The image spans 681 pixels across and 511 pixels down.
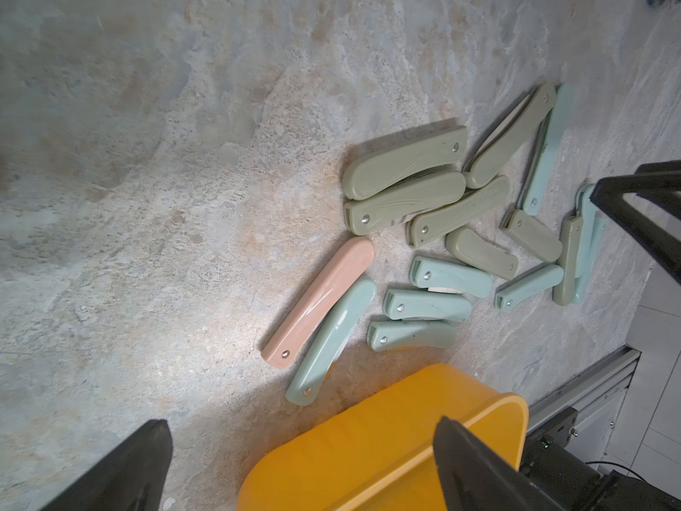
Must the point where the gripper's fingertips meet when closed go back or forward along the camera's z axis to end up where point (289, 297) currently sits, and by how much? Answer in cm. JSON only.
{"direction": "forward", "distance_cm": 8.5}

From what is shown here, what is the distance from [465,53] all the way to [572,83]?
13.1cm

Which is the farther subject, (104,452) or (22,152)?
(104,452)

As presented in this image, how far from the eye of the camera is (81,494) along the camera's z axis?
54 millimetres

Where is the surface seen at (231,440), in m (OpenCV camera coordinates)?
(-0.074, 0.117, 0.180)

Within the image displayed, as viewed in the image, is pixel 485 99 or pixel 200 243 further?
pixel 485 99

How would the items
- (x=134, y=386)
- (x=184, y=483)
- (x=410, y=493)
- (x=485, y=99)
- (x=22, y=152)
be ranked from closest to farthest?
(x=22, y=152) < (x=134, y=386) < (x=184, y=483) < (x=485, y=99) < (x=410, y=493)

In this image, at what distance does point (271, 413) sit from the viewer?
0.192 metres

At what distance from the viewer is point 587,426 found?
53.5cm

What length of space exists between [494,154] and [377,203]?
0.110m

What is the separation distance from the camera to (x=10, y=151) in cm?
9.6

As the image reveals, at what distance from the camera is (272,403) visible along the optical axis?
7.49 inches

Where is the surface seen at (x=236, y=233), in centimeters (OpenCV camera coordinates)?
(-5.7, -1.1, 15.1)

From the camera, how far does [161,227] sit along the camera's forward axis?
0.130m

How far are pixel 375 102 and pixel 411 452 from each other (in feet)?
0.649

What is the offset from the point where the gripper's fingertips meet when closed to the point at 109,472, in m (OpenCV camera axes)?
(-0.044, -0.005, -0.032)

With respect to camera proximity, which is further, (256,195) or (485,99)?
(485,99)

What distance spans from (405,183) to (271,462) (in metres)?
0.199

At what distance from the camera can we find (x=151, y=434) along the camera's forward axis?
0.247 ft

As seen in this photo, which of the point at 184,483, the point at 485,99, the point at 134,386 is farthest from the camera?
the point at 485,99

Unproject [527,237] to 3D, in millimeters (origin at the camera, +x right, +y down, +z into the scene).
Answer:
(167, -15, 285)

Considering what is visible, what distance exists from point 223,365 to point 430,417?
143 mm

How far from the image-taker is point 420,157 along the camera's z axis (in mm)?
195

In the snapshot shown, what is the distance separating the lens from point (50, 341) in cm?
11.6

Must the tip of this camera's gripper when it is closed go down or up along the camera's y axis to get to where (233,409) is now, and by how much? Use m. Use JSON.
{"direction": "down", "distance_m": 0.040}

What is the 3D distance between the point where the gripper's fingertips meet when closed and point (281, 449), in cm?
13.1

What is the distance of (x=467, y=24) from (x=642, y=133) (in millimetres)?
293
